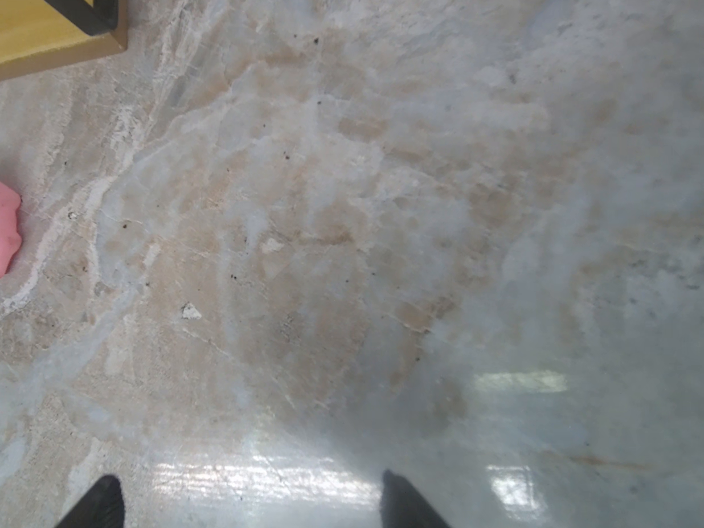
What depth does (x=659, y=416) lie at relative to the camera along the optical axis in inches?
5.26

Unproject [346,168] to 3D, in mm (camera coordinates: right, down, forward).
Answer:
(-4, -32, 144)

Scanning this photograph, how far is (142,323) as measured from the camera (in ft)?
0.49

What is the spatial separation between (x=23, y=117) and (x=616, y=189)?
0.788 ft

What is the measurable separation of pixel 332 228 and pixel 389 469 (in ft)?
0.27

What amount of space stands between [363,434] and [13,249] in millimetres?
175

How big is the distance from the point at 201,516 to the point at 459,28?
19.4 cm

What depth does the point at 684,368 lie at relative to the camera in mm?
134

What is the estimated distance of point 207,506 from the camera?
0.14 m

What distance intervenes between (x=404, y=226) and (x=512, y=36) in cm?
6.4

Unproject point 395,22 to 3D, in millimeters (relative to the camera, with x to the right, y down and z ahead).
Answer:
(13, -78, 144)

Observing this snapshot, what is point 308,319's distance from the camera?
143mm

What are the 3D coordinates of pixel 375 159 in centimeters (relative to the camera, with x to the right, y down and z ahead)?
(0.6, -3.4, 14.3)

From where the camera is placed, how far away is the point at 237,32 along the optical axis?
149 mm

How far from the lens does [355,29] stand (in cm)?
14.5

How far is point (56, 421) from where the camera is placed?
0.494 feet

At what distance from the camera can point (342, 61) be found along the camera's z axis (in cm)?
14.5

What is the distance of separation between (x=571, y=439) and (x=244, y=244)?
4.77 inches
